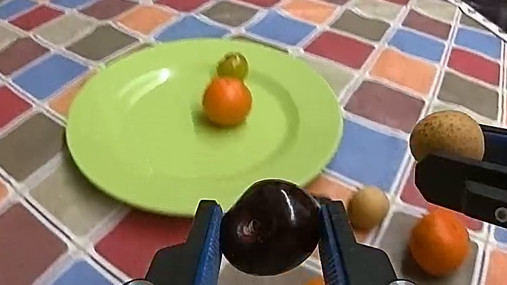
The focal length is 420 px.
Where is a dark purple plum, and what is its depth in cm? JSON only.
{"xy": [270, 228], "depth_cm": 10.5}
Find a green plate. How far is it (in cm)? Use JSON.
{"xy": [139, 133], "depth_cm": 32.2}
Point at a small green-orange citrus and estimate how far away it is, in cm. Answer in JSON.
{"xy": [232, 65], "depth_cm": 37.3}
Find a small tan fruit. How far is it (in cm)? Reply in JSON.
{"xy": [369, 207], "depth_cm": 25.5}
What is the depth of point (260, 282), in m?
0.23
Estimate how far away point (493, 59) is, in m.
0.48
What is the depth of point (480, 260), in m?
0.24
